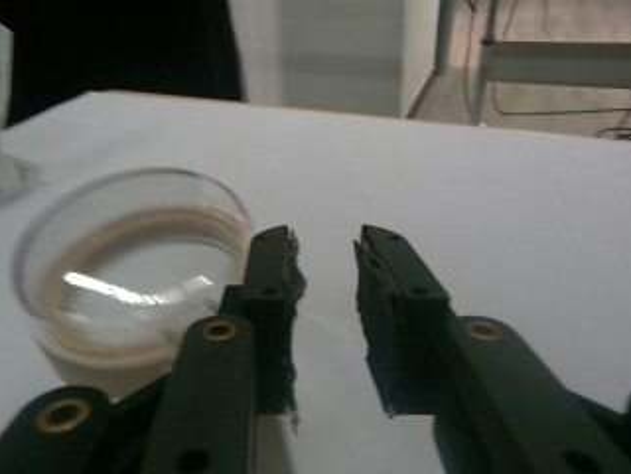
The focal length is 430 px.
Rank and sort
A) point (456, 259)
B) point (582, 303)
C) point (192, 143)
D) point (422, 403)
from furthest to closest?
1. point (192, 143)
2. point (456, 259)
3. point (582, 303)
4. point (422, 403)

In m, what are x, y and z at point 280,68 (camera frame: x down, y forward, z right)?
(-0.714, 1.806, -0.148)

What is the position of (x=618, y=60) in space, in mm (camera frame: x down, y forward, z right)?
(-564, 1419, 963)

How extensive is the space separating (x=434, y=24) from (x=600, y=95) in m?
0.823

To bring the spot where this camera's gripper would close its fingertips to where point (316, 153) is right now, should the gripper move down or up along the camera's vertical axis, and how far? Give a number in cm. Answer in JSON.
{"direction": "up", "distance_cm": 8.6}

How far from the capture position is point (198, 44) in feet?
4.447

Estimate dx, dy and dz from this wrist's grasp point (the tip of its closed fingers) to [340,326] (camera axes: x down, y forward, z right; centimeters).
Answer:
(4.4, 12.7, 1.2)

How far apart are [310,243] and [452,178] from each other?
0.449 feet

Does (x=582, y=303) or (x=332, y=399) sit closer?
(x=332, y=399)

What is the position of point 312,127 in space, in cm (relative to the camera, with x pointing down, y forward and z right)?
(-11.6, 45.4, -0.4)

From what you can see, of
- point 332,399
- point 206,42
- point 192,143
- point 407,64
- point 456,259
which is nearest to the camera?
point 332,399

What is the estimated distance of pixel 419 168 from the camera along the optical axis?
1.213ft

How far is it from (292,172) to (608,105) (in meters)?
2.093

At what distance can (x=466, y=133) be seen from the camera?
1.366 ft

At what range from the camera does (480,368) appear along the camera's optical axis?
6.3 cm

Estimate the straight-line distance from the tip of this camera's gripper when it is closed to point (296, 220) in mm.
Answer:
211

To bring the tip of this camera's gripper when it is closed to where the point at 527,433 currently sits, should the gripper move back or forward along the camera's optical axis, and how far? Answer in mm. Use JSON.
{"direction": "back", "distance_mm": 61}

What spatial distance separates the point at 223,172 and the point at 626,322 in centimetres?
30.9

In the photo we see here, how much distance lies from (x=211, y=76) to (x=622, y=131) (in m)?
1.602

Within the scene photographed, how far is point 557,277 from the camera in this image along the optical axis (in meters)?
0.260

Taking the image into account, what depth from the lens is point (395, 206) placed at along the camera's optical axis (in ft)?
1.077

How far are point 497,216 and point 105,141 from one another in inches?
15.88

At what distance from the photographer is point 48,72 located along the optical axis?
982 mm

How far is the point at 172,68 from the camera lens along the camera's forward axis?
1298 mm

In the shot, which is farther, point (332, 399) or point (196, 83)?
point (196, 83)

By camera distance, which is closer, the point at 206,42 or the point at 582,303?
the point at 582,303

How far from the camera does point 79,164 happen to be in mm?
421
